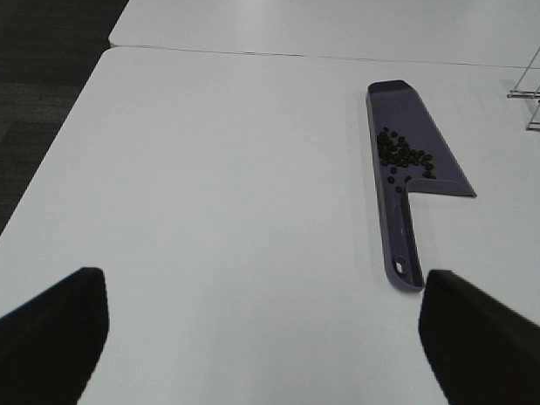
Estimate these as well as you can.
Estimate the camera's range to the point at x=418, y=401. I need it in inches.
13.9 in.
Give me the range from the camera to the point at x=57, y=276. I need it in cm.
41.0 cm.
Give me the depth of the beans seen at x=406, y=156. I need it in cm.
51.7 cm.
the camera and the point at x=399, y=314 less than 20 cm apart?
No.
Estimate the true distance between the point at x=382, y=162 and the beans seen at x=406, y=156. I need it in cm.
3.3 cm.
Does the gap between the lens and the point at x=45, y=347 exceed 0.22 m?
No.
